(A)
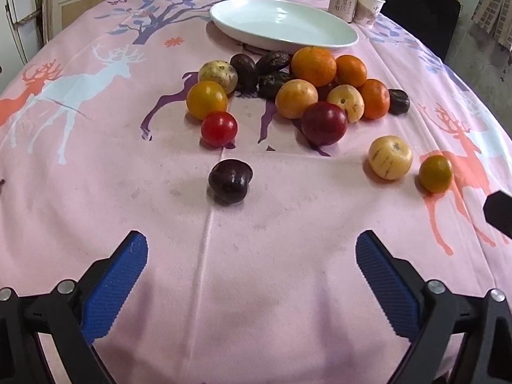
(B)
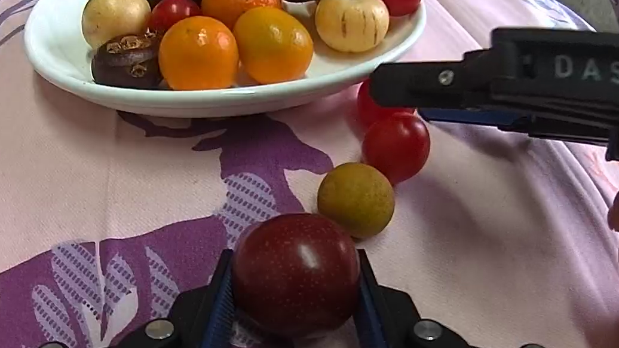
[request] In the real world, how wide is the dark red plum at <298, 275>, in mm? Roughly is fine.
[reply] about 37mm
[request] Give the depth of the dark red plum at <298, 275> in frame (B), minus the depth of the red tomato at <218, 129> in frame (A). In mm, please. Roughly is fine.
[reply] -107mm
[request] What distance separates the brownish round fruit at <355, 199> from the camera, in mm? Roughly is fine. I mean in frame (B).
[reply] about 126mm
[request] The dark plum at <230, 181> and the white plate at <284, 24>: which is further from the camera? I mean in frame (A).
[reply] the white plate
